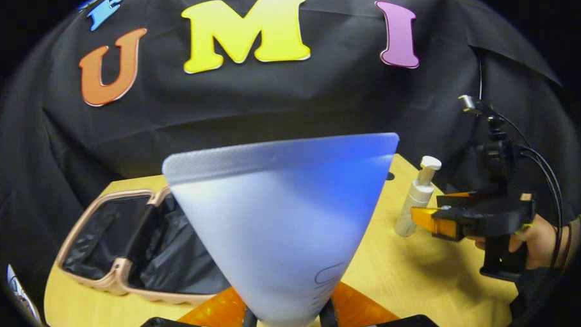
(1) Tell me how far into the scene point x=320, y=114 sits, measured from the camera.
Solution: 0.514 meters
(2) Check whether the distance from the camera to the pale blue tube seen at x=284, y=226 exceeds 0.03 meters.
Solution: yes
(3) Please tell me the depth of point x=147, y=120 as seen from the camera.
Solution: 0.463 meters
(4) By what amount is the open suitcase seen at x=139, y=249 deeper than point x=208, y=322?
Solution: 0.180 meters
